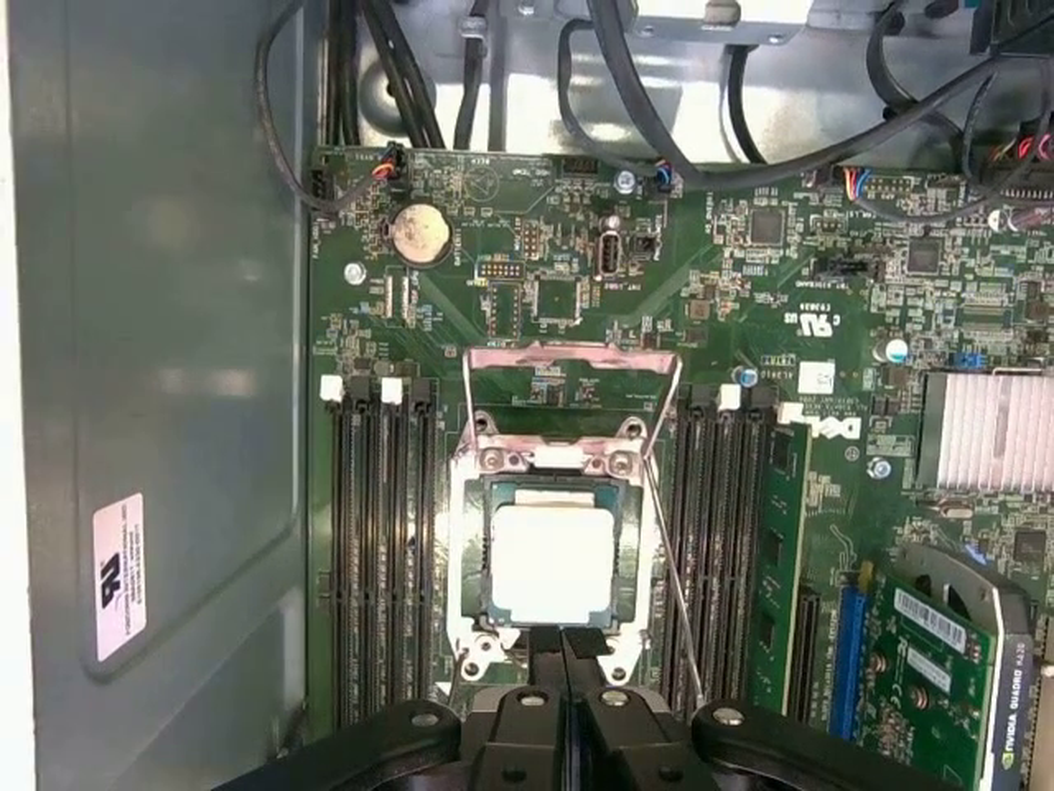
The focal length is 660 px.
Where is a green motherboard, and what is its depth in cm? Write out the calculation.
Position in the image: (769, 328)
Opposite edges: (310, 439), (945, 468)
Apparent size = √((945 − 310)² + (468 − 439)²) = 636 px
Real size ≈ 23.3 cm
Distance = focal length × real size / apparent size = 660 × 23.3 / 636 = 24.2 cm
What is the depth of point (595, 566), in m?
0.239
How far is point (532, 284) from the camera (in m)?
0.238
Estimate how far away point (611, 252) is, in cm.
22.5
